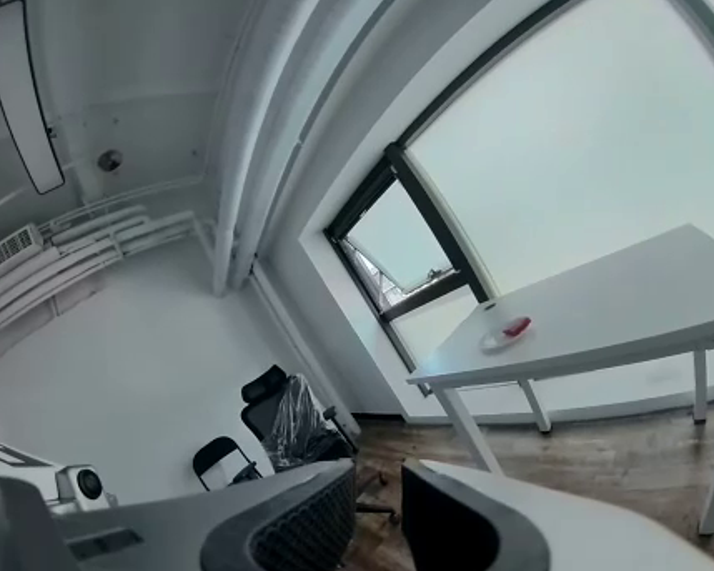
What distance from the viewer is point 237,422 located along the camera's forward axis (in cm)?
208.6

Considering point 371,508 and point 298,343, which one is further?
point 298,343

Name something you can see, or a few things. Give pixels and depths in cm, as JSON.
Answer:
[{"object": "plate", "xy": [493, 338], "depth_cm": 64.9}]

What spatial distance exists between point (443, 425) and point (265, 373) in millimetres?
1375

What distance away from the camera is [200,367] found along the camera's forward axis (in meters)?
2.161

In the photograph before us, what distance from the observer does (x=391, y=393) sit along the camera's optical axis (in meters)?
1.919

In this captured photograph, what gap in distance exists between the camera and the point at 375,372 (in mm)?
1971

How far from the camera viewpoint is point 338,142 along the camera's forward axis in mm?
1396

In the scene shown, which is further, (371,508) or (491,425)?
(491,425)

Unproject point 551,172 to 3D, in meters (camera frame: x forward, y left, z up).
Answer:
(0.982, -0.901, 0.577)

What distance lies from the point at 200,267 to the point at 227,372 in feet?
3.813

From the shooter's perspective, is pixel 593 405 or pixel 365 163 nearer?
pixel 593 405

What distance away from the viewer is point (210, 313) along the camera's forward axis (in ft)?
7.912

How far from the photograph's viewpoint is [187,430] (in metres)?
1.857

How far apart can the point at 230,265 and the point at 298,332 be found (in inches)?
37.53

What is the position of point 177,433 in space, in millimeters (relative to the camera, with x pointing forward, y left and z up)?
(1805, 1700, -1286)

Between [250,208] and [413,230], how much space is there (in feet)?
3.759

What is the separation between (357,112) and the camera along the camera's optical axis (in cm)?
123.6
